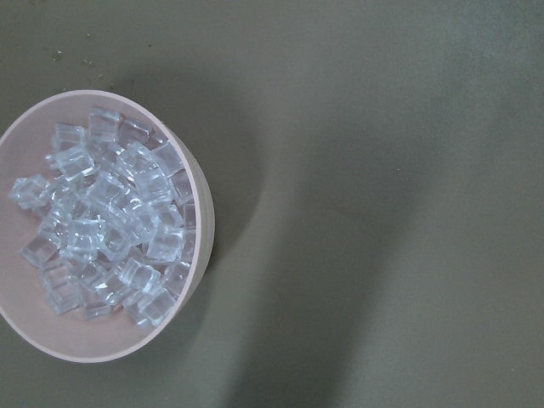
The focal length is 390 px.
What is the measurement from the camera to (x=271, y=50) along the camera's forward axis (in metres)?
0.348

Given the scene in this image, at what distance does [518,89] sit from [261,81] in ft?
0.668

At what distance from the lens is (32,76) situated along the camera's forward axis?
422 mm

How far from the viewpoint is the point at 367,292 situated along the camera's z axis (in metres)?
0.322

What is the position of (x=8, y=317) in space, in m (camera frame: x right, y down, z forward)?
(-0.205, 0.089, 0.302)

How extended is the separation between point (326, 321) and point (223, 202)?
0.453ft

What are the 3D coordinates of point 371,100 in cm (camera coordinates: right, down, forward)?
(8.1, -8.4, 32.4)

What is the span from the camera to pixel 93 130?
1.054ft

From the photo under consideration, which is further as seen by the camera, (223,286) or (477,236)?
(223,286)

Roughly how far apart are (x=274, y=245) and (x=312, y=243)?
3.4 cm

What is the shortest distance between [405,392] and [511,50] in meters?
0.277

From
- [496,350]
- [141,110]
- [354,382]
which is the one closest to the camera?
[141,110]

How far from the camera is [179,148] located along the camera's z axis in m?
0.267

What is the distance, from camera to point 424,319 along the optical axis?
310mm

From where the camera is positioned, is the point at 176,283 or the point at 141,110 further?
the point at 176,283

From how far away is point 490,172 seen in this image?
299 millimetres

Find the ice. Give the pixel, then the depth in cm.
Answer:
(102, 230), 31.5 cm

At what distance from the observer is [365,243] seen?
323mm
